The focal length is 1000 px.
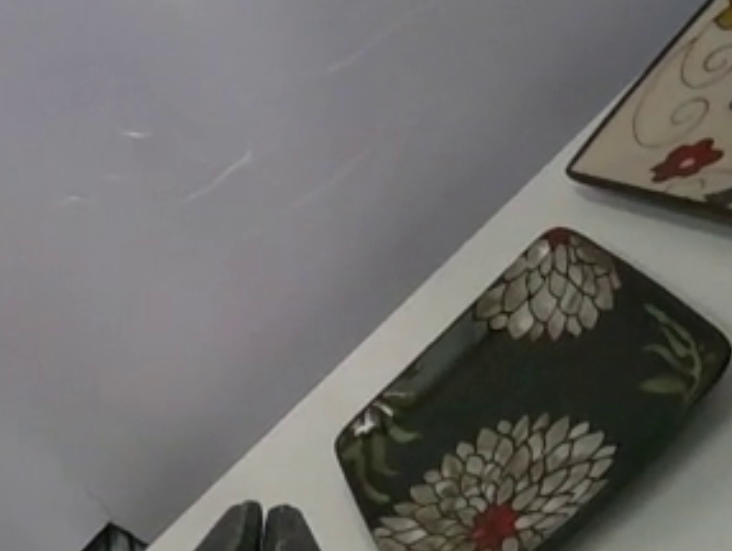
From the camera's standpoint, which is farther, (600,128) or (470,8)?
(470,8)

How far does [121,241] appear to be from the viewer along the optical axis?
702 mm

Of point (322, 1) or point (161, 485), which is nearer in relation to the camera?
point (322, 1)

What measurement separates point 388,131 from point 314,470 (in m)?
0.245

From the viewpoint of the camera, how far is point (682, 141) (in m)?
0.608

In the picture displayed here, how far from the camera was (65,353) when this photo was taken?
720 millimetres

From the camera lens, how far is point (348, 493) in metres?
0.615

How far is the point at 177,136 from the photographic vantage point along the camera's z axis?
2.256 ft

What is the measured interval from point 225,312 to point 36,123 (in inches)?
7.39

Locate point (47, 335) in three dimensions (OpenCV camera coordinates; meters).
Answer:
(-0.231, 0.043, 0.711)

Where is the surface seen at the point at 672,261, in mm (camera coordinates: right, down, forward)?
(165, -6, 559)

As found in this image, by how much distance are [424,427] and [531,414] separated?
0.073 meters

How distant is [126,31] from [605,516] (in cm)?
42.2

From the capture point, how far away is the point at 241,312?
29.37 inches

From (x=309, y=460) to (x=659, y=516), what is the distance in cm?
28.4

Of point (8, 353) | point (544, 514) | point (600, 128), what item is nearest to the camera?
point (544, 514)

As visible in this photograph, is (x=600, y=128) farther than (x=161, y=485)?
No

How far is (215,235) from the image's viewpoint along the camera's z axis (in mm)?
720

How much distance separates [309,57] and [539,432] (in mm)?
312

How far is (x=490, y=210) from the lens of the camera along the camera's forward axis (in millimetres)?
770

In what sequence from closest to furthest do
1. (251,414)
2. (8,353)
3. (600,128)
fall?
(600,128) → (8,353) → (251,414)

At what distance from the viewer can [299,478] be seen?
66.3 centimetres

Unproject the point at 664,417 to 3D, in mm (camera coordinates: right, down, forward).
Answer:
(134, 64, 455)
